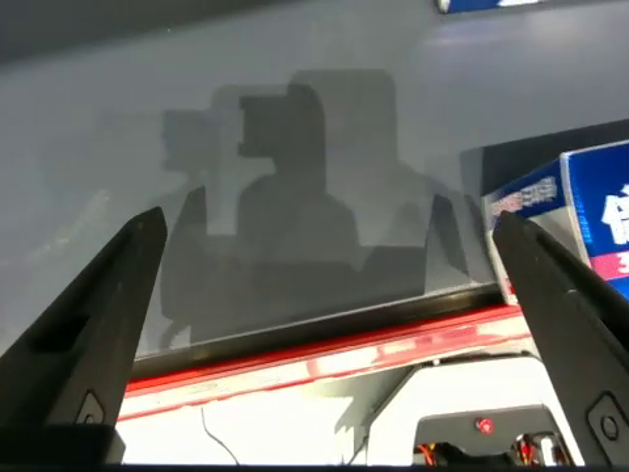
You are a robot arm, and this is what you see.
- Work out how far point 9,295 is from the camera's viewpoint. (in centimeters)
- about 16.9 centimeters
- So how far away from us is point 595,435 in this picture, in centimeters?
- about 8.4 centimeters
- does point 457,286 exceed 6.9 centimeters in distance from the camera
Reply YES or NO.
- YES
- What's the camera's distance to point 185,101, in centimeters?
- about 18.2 centimeters
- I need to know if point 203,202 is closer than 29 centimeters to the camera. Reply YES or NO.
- YES
